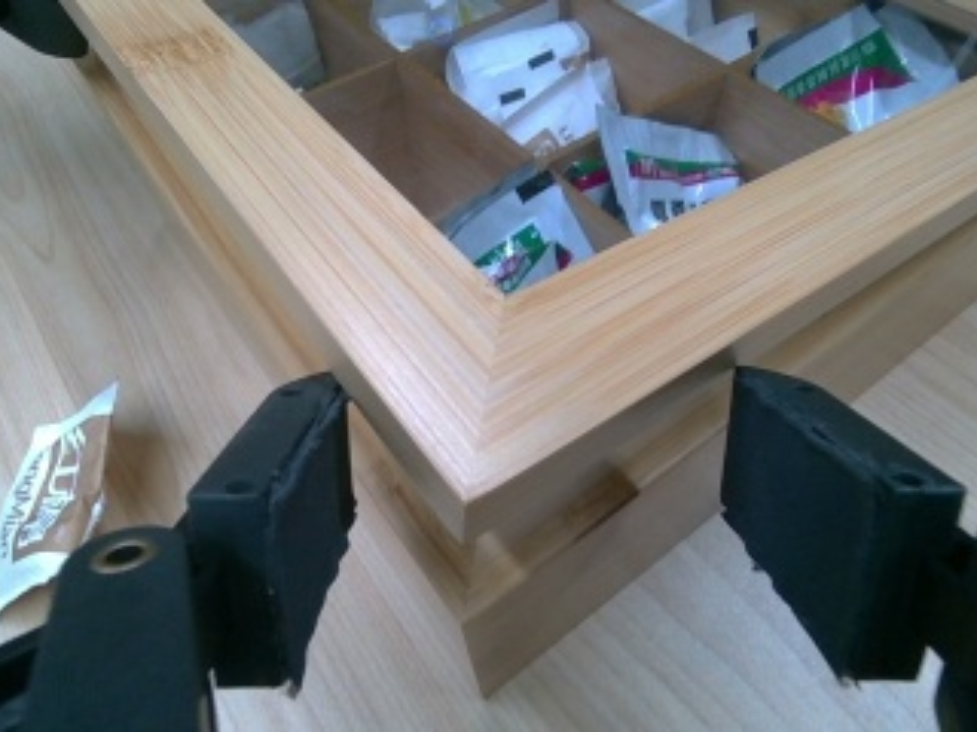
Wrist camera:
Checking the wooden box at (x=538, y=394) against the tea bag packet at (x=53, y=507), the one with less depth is the wooden box.
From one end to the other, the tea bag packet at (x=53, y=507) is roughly 0.062 meters.
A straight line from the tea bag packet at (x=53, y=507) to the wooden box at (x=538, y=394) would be 0.164 meters long.
